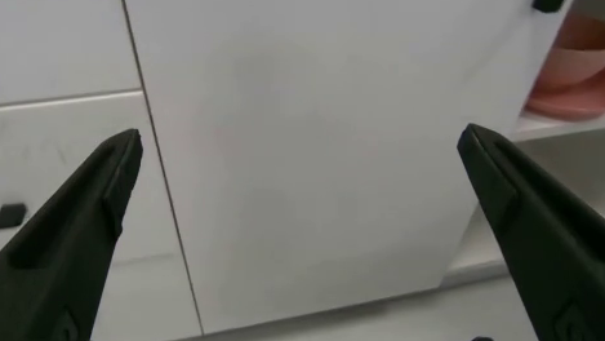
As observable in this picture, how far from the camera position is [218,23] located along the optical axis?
313 millimetres

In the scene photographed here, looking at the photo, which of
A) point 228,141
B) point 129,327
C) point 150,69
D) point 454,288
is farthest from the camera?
point 454,288

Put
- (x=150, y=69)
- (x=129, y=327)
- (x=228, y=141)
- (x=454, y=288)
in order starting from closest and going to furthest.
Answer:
(x=150, y=69) < (x=228, y=141) < (x=129, y=327) < (x=454, y=288)

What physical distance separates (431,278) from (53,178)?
1.819 ft

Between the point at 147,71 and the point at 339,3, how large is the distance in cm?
16.0

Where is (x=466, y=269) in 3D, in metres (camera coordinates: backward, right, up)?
(-0.726, 0.273, -0.166)

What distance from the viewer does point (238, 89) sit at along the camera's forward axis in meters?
0.355

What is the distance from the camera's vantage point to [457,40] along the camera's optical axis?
39.0cm

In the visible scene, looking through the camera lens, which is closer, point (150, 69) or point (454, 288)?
point (150, 69)

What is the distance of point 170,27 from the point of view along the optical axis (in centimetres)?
30.4

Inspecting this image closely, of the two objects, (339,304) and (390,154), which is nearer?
(390,154)

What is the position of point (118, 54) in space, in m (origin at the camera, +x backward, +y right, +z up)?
(-0.306, -0.139, 0.087)

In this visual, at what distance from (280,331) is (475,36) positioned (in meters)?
0.561

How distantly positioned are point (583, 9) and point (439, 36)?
601 millimetres

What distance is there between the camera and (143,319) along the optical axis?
542 mm

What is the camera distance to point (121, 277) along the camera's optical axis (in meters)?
0.474

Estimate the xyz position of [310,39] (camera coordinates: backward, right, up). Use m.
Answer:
(-0.344, 0.006, 0.107)

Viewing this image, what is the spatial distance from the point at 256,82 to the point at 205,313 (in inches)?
14.03

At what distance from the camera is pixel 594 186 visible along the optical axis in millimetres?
831

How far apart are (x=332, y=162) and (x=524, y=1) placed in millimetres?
226

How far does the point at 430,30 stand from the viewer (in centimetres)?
37.3

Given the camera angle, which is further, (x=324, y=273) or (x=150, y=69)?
(x=324, y=273)

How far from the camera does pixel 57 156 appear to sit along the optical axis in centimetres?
35.1
